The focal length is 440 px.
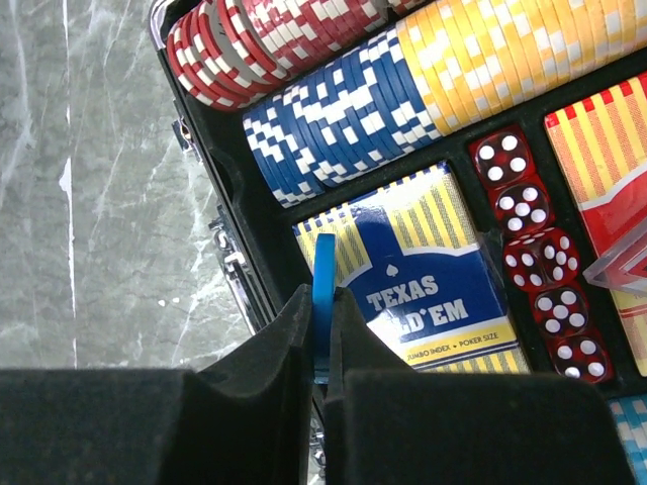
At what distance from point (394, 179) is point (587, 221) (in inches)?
2.55

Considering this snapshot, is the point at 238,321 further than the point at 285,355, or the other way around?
the point at 238,321

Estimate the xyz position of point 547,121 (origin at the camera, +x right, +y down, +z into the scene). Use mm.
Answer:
(70, -38, 134)

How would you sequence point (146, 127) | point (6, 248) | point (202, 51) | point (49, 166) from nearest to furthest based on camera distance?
1. point (202, 51)
2. point (146, 127)
3. point (49, 166)
4. point (6, 248)

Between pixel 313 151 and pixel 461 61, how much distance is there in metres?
0.053

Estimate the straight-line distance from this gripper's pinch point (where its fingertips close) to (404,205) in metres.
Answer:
0.043

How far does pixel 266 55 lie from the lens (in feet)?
0.499

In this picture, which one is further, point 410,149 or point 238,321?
point 238,321

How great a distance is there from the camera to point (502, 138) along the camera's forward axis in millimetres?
140

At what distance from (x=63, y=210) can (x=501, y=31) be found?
25.6 centimetres

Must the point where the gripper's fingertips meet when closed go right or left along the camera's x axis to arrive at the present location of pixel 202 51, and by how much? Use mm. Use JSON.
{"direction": "left", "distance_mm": 43}

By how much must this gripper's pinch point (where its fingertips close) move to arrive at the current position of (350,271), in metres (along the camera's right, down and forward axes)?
(0.010, -0.007, 0.021)

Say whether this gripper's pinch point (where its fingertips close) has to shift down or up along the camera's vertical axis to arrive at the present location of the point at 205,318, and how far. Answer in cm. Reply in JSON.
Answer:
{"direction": "down", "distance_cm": 2.3}

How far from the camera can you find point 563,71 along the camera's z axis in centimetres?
12.1

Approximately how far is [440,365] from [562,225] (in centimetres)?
6.6

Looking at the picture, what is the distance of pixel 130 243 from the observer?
25.1 centimetres

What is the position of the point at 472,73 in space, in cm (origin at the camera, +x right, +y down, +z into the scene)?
(4.3, -4.8, 12.3)

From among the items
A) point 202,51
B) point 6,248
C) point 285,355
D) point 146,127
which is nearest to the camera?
point 285,355

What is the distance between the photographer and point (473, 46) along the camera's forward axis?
0.393ft

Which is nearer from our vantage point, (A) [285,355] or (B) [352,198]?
(A) [285,355]

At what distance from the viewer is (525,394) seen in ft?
0.103

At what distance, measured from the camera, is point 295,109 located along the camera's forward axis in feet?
0.480

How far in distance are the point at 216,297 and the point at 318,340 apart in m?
0.129

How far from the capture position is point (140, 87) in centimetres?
22.6

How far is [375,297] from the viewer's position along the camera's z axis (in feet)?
0.552

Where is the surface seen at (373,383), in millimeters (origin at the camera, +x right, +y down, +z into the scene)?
(4, 11, 33)

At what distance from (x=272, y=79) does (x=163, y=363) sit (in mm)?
181
